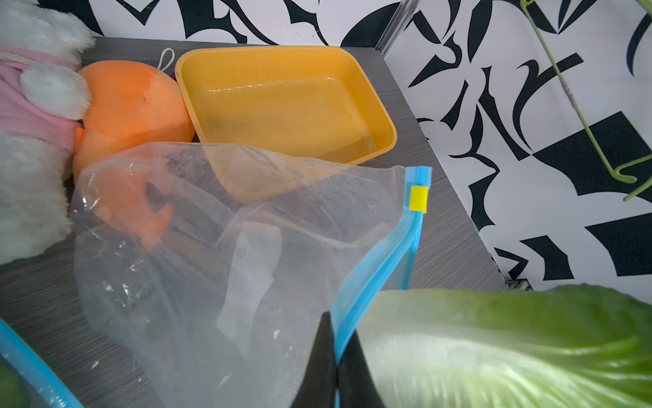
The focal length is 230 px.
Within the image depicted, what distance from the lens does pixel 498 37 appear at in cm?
48.6

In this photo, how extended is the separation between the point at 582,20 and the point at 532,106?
0.14 meters

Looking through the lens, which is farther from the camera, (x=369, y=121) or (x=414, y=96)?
(x=414, y=96)

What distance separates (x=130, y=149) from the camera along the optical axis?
10.53 inches

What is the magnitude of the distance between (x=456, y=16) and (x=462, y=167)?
0.34 m

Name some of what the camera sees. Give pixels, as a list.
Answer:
- clear zipper bag (229,247)

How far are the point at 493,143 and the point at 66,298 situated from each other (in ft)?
2.56

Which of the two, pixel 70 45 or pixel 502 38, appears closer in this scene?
pixel 70 45

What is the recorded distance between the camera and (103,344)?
0.829 feet

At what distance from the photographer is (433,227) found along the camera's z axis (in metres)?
0.52

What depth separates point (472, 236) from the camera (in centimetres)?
56.1

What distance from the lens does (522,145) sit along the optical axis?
505mm

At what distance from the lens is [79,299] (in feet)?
0.84

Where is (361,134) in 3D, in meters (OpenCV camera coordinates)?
(0.066, -0.128, 0.507)

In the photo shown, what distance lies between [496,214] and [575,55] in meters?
0.34

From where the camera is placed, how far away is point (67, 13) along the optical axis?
0.28 metres

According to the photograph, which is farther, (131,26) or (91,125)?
(131,26)

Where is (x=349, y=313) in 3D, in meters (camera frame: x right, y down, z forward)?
(0.006, 0.040, 0.083)
